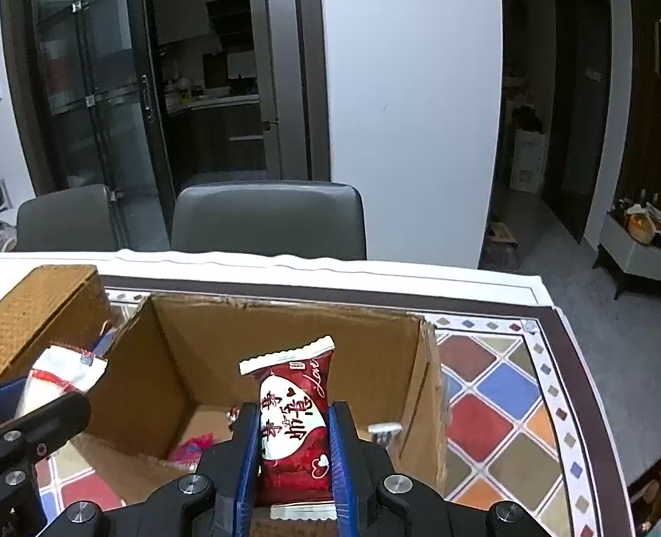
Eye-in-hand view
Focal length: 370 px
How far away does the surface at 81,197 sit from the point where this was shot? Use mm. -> 785
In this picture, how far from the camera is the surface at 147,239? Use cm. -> 176.3
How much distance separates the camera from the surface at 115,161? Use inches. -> 60.6
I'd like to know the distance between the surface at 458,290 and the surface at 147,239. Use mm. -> 1664
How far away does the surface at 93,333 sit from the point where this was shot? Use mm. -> 449
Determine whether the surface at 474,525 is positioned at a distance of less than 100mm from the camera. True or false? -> True.
